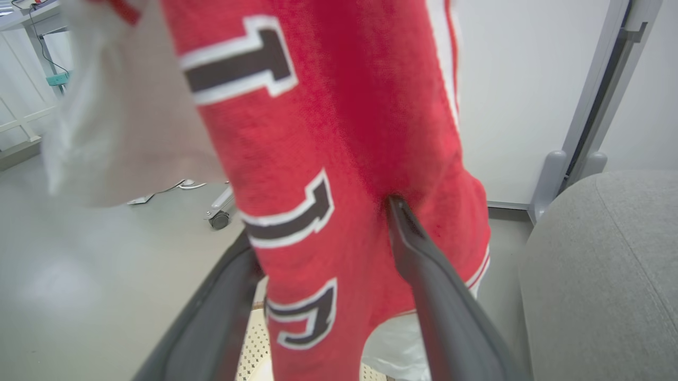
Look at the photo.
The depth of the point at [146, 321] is 0.627 m.
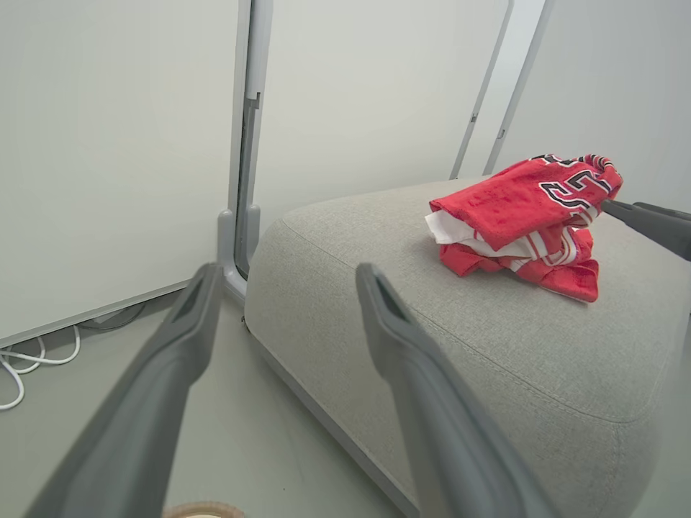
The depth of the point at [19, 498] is 0.417 m.
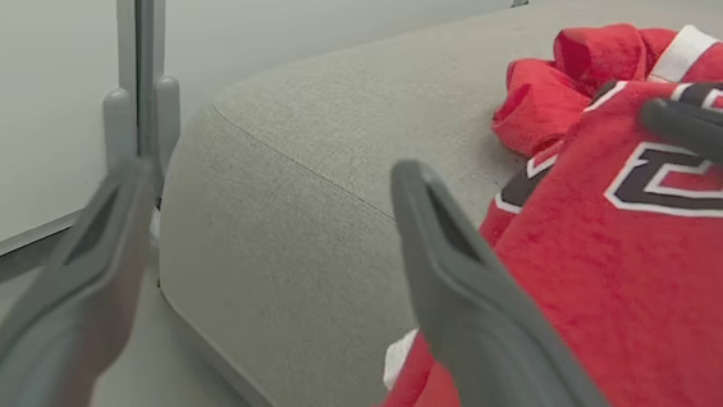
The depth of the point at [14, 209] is 0.737 m.
